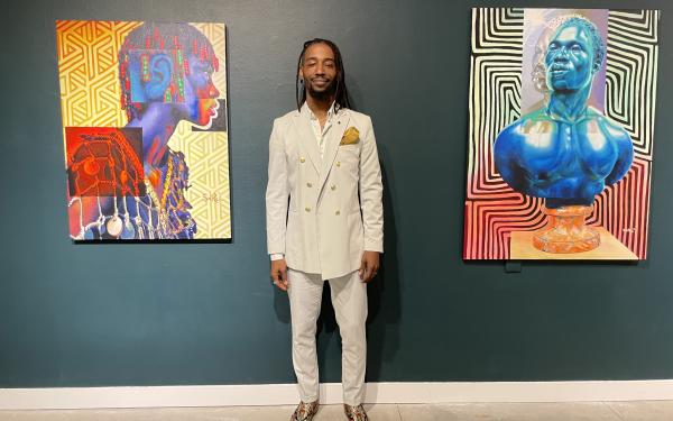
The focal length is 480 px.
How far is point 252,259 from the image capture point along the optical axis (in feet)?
7.18

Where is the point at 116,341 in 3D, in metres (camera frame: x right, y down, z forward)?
(-1.02, 0.61, 2.21)

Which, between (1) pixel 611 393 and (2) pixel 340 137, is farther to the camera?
(1) pixel 611 393

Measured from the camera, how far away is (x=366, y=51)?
81.7 inches

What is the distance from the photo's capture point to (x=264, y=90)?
2.09 meters

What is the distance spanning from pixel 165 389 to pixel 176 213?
831mm

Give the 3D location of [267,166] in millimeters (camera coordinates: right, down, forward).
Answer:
(-311, -197, 2145)

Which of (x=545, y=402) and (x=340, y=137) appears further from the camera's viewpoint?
(x=545, y=402)

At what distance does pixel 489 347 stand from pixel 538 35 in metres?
1.43

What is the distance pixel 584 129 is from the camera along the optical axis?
6.88ft

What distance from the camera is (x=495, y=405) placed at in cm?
225

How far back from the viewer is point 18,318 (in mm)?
2186

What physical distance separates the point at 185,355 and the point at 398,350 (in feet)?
3.29

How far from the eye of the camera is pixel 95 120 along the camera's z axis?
2.05 meters

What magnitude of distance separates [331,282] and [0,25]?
5.83 ft

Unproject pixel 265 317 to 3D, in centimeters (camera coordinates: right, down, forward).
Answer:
(-33, 50, 222)

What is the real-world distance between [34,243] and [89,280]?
291 mm

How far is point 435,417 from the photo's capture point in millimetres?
2154

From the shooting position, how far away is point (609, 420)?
213 cm

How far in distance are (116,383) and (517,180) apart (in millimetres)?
2074
